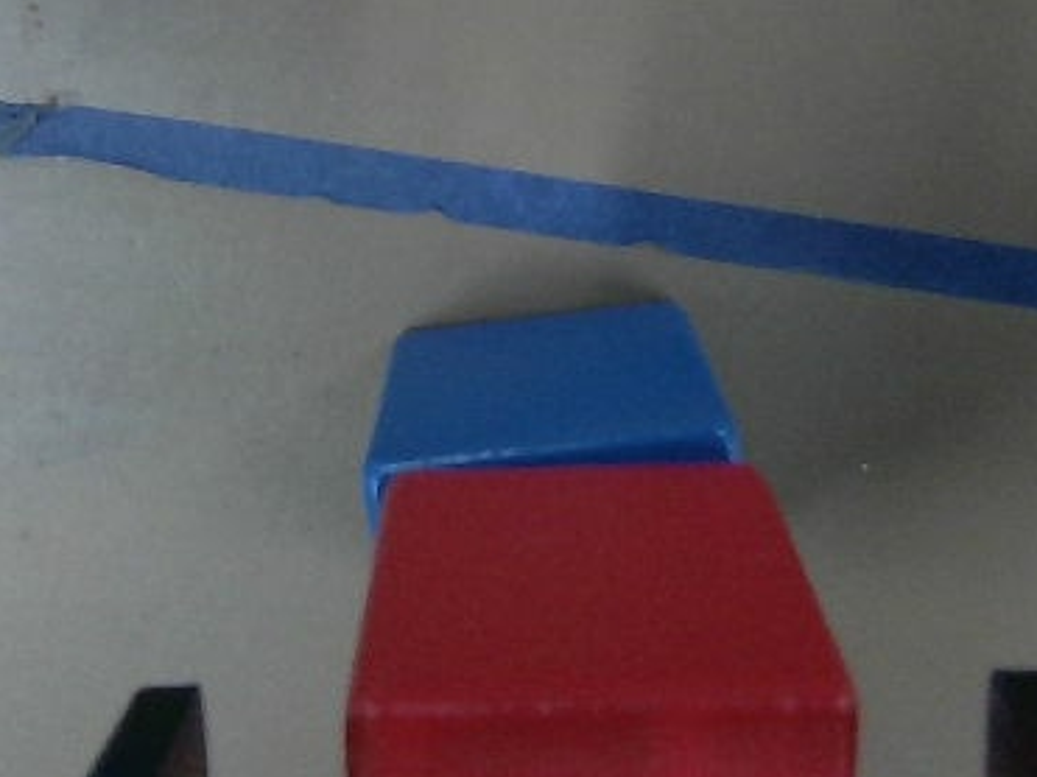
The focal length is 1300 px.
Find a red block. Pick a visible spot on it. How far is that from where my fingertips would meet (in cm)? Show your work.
Where the fingertips would meet: pixel (588, 711), depth: about 16.0 cm
Red block: pixel (602, 694), depth: about 12.0 cm
Ahead = object depth - fingertip depth = 12.0 - 16.0 = -4.0 cm
Right of the fingertips: about -0.2 cm
Down from the fingertips: about -1.6 cm
Straight-line distance = sqrt(ahead^2 + right^2 + down^2) = sqrt((-4.0)^2 + (-0.2)^2 + (-1.6)^2) = 4.3 cm
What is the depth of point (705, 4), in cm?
19.9
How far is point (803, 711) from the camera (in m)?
0.118
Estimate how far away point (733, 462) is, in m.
0.165
